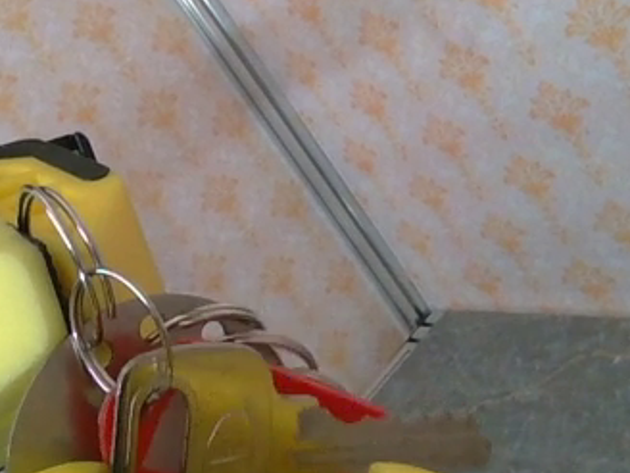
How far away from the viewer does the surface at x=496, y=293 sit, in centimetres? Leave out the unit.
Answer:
88.6
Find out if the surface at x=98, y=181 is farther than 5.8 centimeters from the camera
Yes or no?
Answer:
yes
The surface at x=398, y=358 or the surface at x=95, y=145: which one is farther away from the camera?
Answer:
surface at x=398, y=358
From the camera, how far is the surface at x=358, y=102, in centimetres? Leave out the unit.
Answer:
82.8
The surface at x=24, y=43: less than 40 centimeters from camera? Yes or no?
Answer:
no
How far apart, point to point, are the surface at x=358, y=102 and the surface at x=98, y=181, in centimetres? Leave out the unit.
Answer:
71.9
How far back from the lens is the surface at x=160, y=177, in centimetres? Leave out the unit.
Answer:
85.2
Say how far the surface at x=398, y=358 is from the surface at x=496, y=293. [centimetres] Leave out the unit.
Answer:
15.1
